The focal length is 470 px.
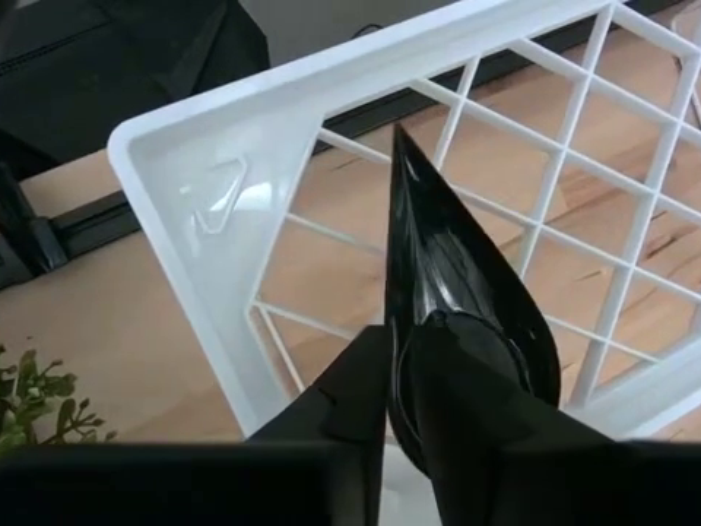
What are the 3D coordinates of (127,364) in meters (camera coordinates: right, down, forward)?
(-0.120, 0.055, 0.255)

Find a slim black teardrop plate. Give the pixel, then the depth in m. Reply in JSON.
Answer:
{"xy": [435, 271], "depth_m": 0.112}

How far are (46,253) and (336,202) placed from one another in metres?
0.149

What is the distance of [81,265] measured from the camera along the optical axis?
0.250 meters

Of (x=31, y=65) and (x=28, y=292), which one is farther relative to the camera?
(x=31, y=65)

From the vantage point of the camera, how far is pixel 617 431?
14.2cm

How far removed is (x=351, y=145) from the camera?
13.2 centimetres

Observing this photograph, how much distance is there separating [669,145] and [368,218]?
0.160 meters

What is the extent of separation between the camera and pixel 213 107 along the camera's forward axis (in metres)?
0.115

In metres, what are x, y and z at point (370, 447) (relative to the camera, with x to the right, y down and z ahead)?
(0.003, 0.024, 0.062)

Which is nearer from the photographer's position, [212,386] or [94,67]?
[212,386]

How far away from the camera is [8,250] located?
0.221 meters

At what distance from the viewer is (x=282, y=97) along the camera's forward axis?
0.123 metres

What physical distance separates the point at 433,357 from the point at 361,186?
0.202 metres

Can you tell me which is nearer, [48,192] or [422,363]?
[422,363]

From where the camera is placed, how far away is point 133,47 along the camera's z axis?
569 millimetres

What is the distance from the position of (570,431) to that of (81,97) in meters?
0.646

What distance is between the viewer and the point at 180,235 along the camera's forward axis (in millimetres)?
120
